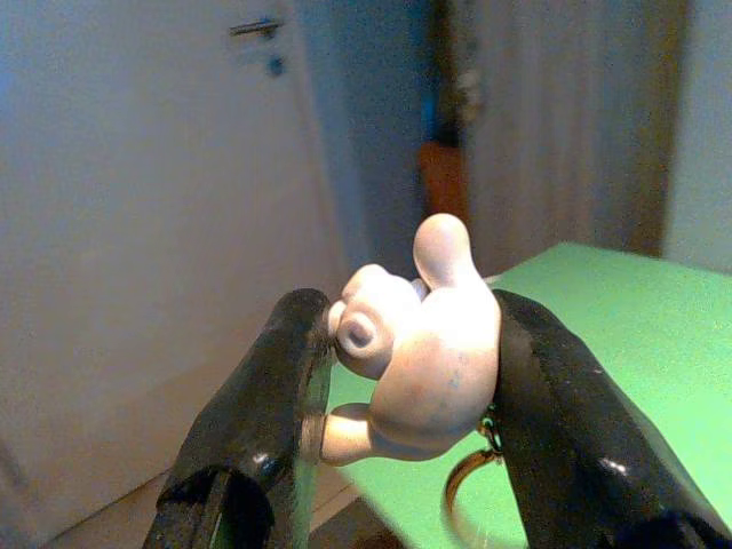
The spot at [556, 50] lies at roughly 0.851 meters from the camera.
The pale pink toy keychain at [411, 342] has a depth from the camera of 0.081 meters.
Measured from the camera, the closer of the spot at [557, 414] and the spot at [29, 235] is the spot at [557, 414].
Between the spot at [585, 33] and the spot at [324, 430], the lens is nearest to the spot at [324, 430].
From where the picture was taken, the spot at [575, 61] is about 0.838 meters away.
